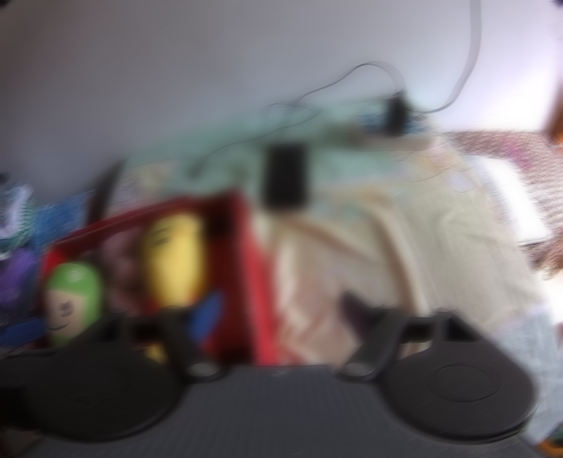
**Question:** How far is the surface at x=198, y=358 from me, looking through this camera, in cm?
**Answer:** 6.1cm

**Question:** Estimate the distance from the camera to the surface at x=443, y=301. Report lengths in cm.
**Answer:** 29.6cm

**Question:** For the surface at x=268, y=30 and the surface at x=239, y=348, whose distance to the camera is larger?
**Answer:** The surface at x=268, y=30

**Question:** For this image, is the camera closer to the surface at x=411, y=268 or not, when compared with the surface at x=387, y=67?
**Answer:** Yes

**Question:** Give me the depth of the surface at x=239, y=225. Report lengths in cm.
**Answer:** 24.3cm

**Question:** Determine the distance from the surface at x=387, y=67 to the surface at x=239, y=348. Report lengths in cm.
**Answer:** 63.6cm

